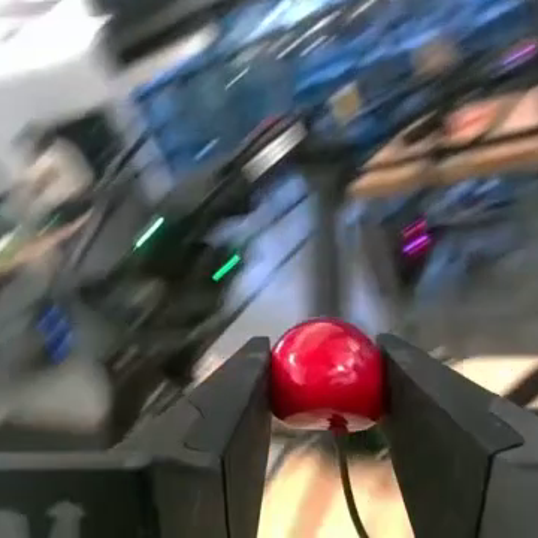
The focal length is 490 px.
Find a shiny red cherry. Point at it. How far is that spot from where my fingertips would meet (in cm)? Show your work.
Where the fingertips would meet: pixel (321, 358), depth ≈ 11.0 cm
Shiny red cherry: pixel (326, 372), depth ≈ 8.7 cm
Ahead = object depth - fingertip depth = 8.7 - 11.0 = -2.3 cm
Right of the fingertips ≈ -0.1 cm
Down from the fingertips ≈ -0.1 cm
Distance = √(ahead² + right² + down²) = √((-2.3)² + (-0.1)² + (-0.1)²) = 2.3 cm
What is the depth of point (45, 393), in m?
3.19
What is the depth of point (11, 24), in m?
3.90
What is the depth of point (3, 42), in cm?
388.7
